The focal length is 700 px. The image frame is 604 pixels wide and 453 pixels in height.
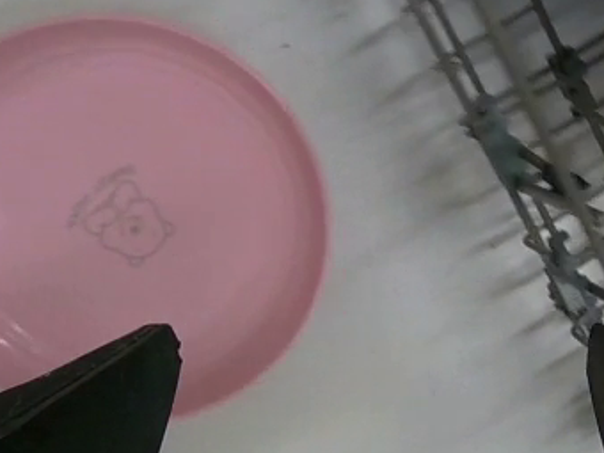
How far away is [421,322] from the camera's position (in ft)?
1.27

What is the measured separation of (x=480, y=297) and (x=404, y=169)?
0.283 ft

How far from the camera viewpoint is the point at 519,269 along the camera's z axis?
384 millimetres

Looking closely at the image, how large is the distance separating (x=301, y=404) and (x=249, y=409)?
0.094ft

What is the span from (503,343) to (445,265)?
6.1cm

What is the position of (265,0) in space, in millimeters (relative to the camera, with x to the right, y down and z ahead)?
(-17, -110, 352)

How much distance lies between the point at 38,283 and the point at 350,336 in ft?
0.54

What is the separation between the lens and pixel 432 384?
15.56 inches

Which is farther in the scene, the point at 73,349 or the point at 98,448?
the point at 73,349

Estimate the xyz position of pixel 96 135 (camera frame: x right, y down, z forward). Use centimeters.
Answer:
(-9.9, -4.4, 36.0)

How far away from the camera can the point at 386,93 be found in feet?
1.19

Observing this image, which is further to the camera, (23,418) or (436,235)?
(436,235)

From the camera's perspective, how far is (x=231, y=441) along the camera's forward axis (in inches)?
15.56

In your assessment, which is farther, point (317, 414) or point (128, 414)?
point (317, 414)

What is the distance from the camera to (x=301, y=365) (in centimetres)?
38.8

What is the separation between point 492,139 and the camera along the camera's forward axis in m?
0.29

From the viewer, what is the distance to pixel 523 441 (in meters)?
0.41

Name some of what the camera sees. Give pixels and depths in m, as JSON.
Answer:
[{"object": "table", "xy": [382, 343], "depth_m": 0.389}, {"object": "pink plate", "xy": [107, 210], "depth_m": 0.367}]
